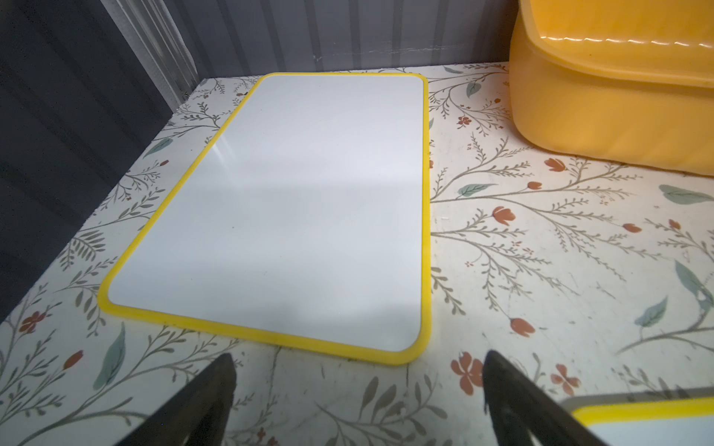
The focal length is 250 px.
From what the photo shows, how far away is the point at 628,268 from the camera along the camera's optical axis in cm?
15.1

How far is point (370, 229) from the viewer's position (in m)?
0.18

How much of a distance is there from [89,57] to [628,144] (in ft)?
1.62

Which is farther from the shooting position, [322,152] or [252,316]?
[322,152]

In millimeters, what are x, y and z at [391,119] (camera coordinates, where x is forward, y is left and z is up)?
(253, -35, 97)

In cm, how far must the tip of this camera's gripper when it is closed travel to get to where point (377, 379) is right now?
4.2

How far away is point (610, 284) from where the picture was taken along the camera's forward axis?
0.15 meters

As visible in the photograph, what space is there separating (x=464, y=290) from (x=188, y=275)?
0.587 ft

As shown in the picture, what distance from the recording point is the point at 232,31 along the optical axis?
0.34 metres

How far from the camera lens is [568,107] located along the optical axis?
0.18 metres

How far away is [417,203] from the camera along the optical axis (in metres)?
0.19

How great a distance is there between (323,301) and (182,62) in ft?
1.28

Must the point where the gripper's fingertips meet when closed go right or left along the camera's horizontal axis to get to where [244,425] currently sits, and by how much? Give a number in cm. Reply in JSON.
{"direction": "left", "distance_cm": 5.4}

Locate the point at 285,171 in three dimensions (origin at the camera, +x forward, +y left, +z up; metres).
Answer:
(0.221, 0.063, 0.043)

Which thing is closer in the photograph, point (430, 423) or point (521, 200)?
point (430, 423)

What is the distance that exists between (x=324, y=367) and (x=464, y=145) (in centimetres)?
20.1

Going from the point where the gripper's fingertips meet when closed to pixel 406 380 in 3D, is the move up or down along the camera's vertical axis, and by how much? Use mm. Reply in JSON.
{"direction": "down", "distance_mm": 24}

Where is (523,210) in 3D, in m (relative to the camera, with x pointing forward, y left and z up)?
(0.181, -0.120, 0.008)

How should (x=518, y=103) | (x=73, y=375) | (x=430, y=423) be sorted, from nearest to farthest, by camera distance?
(x=430, y=423)
(x=73, y=375)
(x=518, y=103)

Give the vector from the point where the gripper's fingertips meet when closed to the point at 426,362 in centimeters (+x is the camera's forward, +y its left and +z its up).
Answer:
(3.5, -3.6, -1.8)

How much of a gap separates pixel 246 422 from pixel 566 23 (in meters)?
0.44

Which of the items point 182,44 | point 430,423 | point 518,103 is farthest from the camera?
point 182,44

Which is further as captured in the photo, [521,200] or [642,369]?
[521,200]

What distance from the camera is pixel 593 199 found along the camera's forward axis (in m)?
0.18

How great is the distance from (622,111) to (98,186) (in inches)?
17.96

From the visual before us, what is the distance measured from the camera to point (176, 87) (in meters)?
0.35

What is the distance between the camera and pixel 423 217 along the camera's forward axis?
0.18 m
